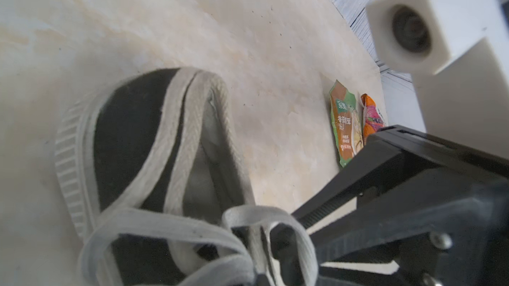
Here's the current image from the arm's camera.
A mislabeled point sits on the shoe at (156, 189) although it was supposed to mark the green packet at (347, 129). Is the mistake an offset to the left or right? left
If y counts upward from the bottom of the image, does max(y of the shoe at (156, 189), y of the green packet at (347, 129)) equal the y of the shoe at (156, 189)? no
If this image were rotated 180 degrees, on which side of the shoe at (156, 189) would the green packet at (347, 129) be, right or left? left
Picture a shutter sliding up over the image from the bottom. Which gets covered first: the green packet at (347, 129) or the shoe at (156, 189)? the shoe
